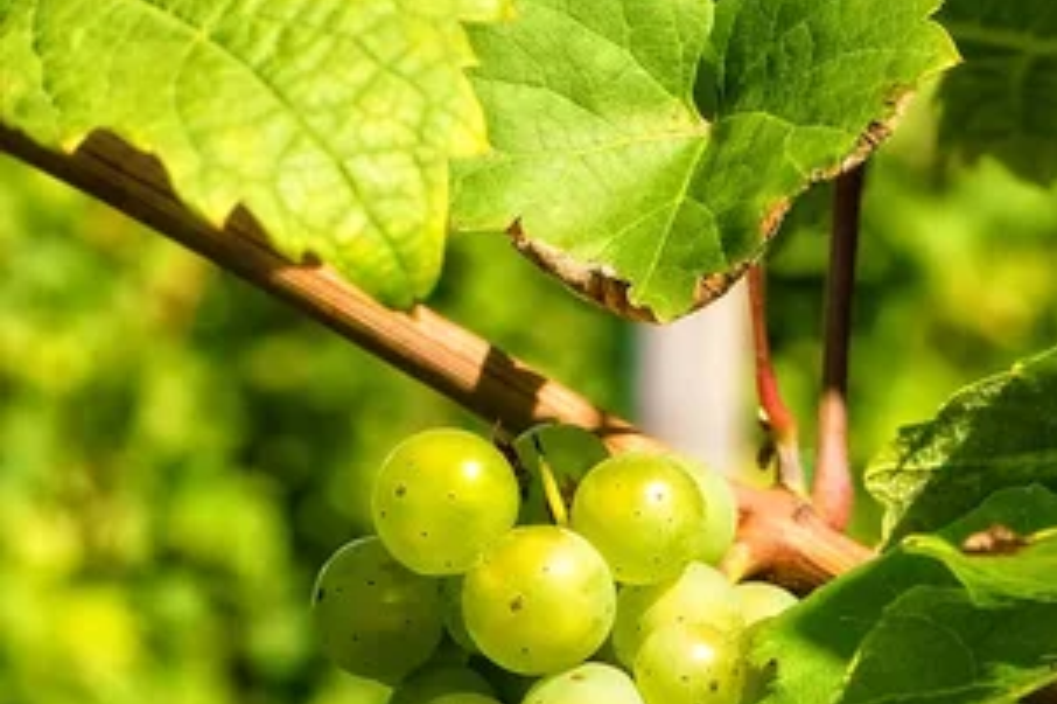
Looking at the picture, what's the actual width of the grape stem located at (838, 355)?
0.3 centimeters
Identify whichever of the grape stem located at (838, 355) and the green grape leaf located at (978, 618) lies farther from the camera.
a. the green grape leaf
b. the grape stem
b
Judging by the image, how wide do you think the green grape located at (540, 600) is?
1.5 centimeters
In three-dimensional space, how far apart are the green grape located at (540, 600) and the green grape leaf located at (978, 618)?
a. 4.8 centimeters
b. 14.7 centimeters
c. 8.4 centimeters
a
